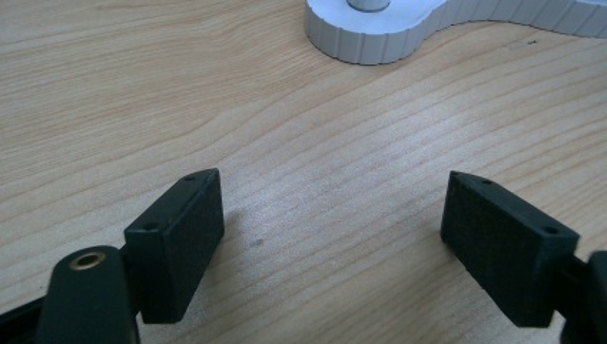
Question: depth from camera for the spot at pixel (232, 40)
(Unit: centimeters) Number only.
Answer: 22.2

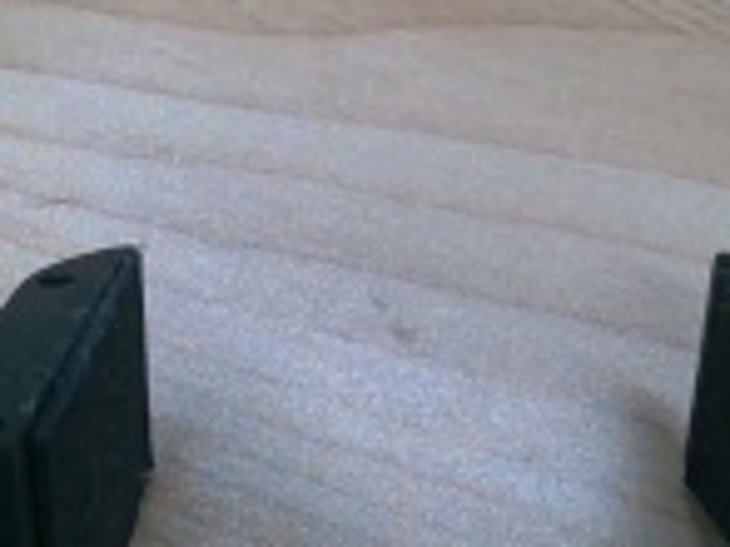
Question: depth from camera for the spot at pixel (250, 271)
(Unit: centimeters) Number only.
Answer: 11.8

